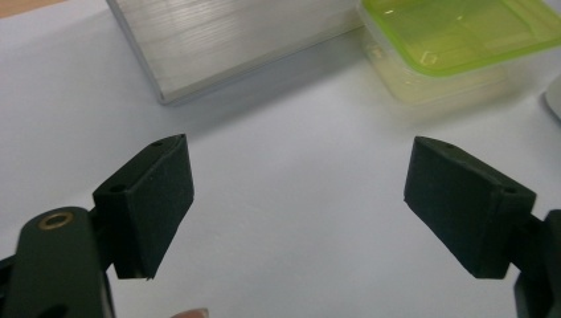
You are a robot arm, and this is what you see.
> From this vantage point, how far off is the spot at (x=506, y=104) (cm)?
26.1 cm or so.
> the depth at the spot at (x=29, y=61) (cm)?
Maybe 26.8 cm.
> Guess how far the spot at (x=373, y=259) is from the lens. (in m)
The depth is 0.192 m.
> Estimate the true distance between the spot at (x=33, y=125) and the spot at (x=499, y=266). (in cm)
~31.3 cm
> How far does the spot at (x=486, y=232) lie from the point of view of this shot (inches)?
Close to 2.9 in.
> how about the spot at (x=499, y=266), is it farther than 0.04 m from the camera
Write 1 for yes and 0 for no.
1
